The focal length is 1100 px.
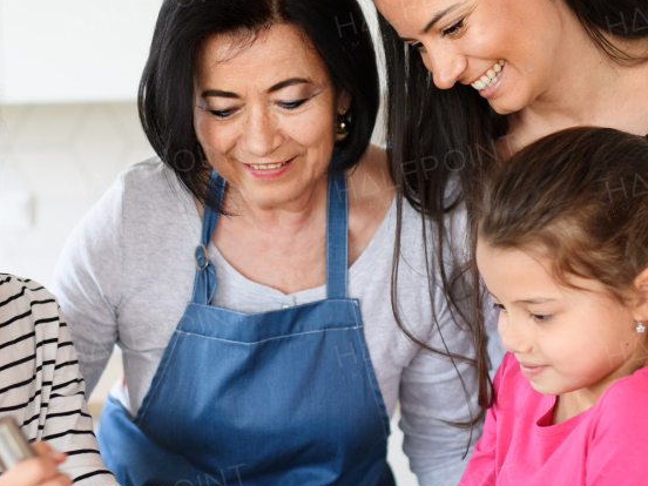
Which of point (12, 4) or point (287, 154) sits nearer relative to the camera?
point (287, 154)

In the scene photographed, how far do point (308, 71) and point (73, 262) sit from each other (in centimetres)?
39

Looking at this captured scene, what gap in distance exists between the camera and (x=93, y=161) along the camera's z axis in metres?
2.72

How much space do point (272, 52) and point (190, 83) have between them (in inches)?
4.1

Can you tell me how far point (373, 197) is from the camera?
4.70 feet

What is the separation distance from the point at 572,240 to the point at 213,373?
0.53m

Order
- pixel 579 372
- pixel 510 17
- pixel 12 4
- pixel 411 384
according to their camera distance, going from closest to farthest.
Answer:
pixel 579 372 < pixel 510 17 < pixel 411 384 < pixel 12 4

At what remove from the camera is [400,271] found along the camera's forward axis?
139cm

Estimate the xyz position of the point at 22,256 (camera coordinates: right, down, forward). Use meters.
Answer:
(-0.74, 0.03, 2.72)

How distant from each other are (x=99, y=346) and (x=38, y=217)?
4.56 feet

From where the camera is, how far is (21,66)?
2333 millimetres

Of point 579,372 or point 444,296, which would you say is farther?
point 444,296

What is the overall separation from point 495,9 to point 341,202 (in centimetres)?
33

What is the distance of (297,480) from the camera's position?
1366 mm

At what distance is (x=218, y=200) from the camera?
4.65 ft

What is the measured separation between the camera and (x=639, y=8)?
1.30m

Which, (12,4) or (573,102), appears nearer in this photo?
(573,102)

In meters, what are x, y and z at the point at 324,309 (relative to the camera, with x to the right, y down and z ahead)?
(0.00, 0.08, 1.37)

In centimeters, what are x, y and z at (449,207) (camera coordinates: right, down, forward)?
(15, -4, 136)

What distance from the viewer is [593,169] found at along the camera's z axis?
1041mm

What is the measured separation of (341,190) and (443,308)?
198 mm

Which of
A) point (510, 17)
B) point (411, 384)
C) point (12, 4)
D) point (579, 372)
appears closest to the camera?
point (579, 372)

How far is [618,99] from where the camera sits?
1285 millimetres
